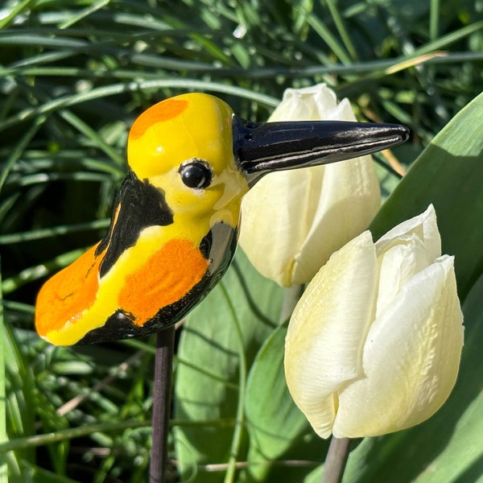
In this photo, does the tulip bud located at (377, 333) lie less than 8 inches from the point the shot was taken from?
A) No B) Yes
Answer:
A)
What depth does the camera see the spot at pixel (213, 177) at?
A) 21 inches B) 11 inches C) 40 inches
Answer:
B)
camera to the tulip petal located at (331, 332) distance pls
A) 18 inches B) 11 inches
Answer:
B)
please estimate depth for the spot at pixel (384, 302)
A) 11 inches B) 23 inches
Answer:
A)
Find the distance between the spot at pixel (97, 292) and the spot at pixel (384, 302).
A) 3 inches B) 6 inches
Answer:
A)
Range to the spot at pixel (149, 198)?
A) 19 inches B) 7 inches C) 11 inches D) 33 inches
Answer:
C)
